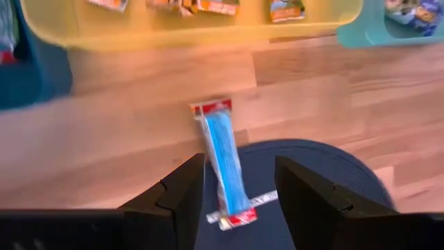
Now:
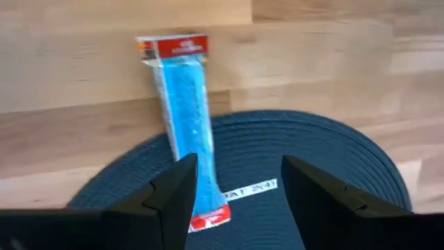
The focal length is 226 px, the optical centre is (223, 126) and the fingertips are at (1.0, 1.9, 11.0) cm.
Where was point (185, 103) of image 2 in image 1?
[221, 140]
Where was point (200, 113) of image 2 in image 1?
[230, 146]
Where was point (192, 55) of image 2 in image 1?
[222, 111]
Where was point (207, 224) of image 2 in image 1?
[241, 222]
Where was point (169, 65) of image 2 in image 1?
[209, 118]
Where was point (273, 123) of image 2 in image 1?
[277, 148]
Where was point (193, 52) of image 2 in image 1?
[223, 109]
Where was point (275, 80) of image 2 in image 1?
[275, 120]
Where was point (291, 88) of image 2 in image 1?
[286, 124]
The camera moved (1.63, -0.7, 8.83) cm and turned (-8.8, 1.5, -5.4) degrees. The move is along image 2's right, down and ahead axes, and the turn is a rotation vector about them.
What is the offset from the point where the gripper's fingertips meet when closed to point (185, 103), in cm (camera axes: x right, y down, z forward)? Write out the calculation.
Match in image 1: (221, 140)
Lens distortion: small
Corrected for the turn = (221, 140) rotated by (8.8, -1.5, 5.4) degrees = (215, 105)
Disparity in x = 215 − 185 = 30 px
Pixels from centre = 215 − 223 = -8 px
Depth = (focal length × move right − pixels from centre × move ahead) / disparity = (226 × 1.63 − (-8) × 8.83) / 30 = (368.38 − (-70.64)) / 30 = 439.02 / 30 = 14.6 cm
Right of the camera = (x − centre x) × depth / focal length = (185 − 223) × 14.6 / 226 = -2.5 cm
Down from the camera = (y − centre y) × depth / focal length = (103 − 126) × 14.6 / 226 = -1.5 cm
From the fingertips = (right, down, depth) − fingertips = (-2.5, -1.5, 14.6) − (1.0, 1.9, 11.0) = (-3.5, -3.4, 3.6) cm
Would closing now pinch that exact spot? no
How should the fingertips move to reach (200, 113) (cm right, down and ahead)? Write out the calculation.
Match in image 1: (230, 146)
Lens distortion: small
Corrected for the turn = (230, 146) rotated by (8.8, -1.5, 5.4) degrees = (224, 112)
Disparity in x = 224 − 200 = 24 px
Pixels from centre = 224 − 223 = 1 px
Depth = (focal length × move right − pixels from centre × move ahead) / disparity = (226 × 1.63 − 1 × 8.83) / 24 = (368.38 − 8.83) / 24 = 359.55 / 24 = 15.0 cm
Right of the camera = (x − centre x) × depth / focal length = (200 − 223) × 15.0 / 226 = -1.5 cm
Down from the camera = (y − centre y) × depth / focal length = (113 − 126) × 15.0 / 226 = -0.9 cm
From the fingertips = (right, down, depth) − fingertips = (-1.5, -0.9, 15.0) − (1.0, 1.9, 11.0) = (-2.5, -2.8, 4.0) cm
Would closing now pinch that exact spot? no
